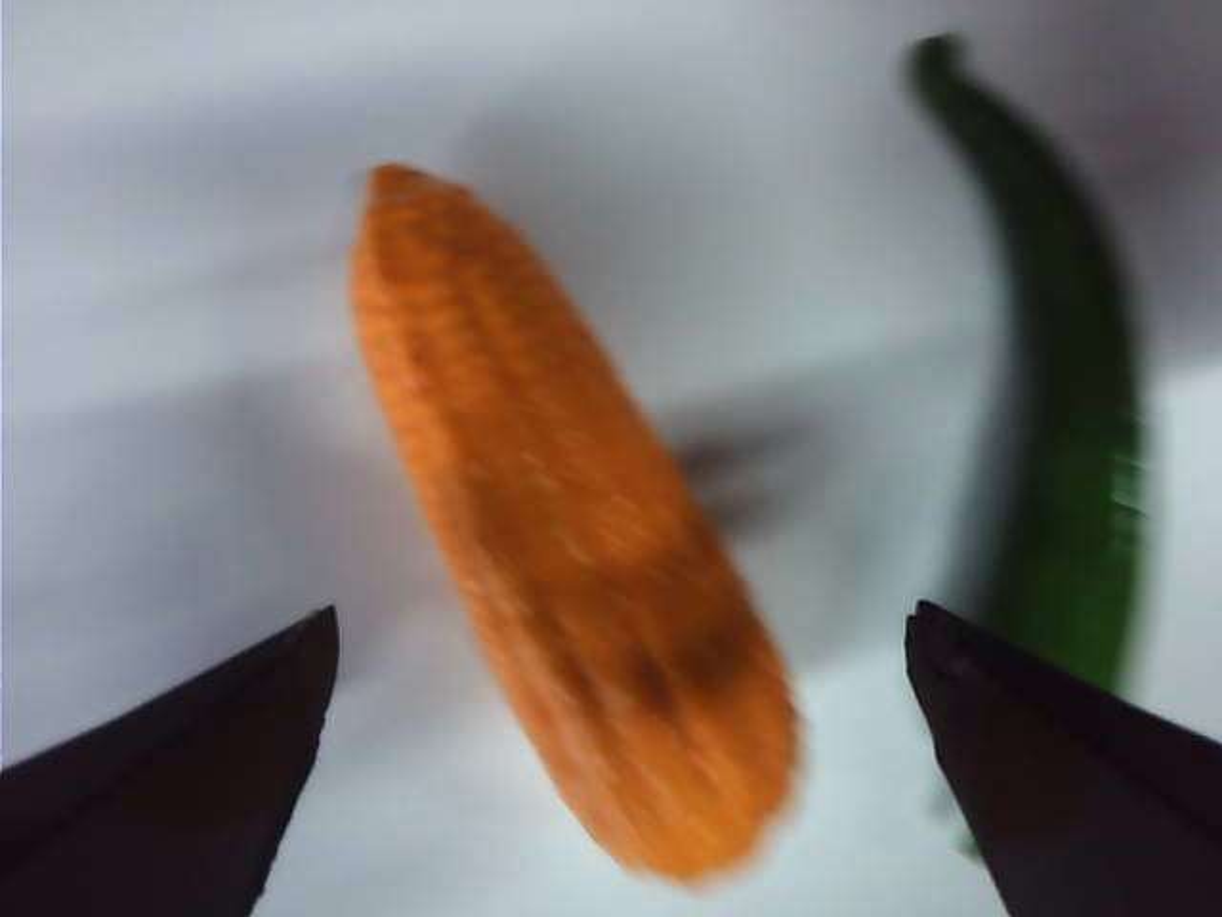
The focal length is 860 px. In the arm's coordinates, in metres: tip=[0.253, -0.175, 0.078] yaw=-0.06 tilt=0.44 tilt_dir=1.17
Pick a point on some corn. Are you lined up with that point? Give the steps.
Corn: at (575, 554)
Spot straight below the gripper: (584, 596)
Error right in the image ~ -0.008 m
Error up in the image ~ 0.013 m
Image right, in the arm's axes = (cos(yaw), sin(yaw)) = (cos(-0.06), sin(-0.06)) = (0.998, -0.060)
Image up, in the arm's axes = (-sin(yaw), cos(yaw)) = (0.060, 0.998)
Move = error right * image right + error up * image up = -0.008 * (0.998, -0.060) + 0.013 * (0.060, 0.998) = (-0.007, 0.013) m
Goal = tip + move = (0.253, -0.175) + (-0.007, 0.013) = (0.246, -0.162) m
Length of the move = sqrt((-0.007)**2 + 0.013**2) = 0.015 m
Lined up (within 0.02 m)? 0.015 < 0.02, so yes
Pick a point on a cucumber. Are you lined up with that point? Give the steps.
Cucumber: at (1060, 421)
Spot straight below the gripper: (584, 596)
Error right in the image ~ 0.102 m
Error up in the image ~ 0.038 m
Image right, in the arm's axes = (cos(yaw), sin(yaw)) = (cos(-0.06), sin(-0.06)) = (0.998, -0.060)
Image up, in the arm's axes = (-sin(yaw), cos(yaw)) = (0.060, 0.998)
Move = error right * image right + error up * image up = 0.102 * (0.998, -0.060) + 0.038 * (0.060, 0.998) = (0.104, 0.032) m
Goal = tip + move = (0.253, -0.175) + (0.104, 0.032) = (0.357, -0.143) m
Length of the move = sqrt(0.104**2 + 0.032**2) = 0.109 m
Lined up (within 0.02 m)? 0.109 >= 0.02, so no
